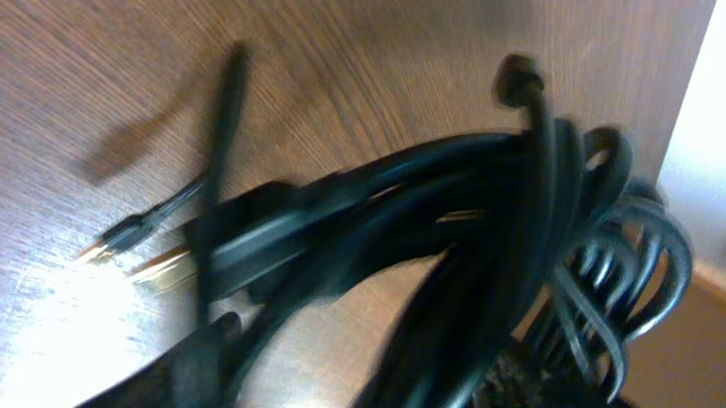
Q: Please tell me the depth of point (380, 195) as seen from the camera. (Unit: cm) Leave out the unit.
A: 11.6
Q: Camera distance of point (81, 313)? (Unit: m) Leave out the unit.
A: 0.213
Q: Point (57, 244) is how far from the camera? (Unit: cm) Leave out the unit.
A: 18.5
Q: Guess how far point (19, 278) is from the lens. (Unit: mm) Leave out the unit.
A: 184
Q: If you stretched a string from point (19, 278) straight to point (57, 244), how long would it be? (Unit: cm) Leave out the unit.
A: 2.5
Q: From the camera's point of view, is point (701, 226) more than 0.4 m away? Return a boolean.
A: True
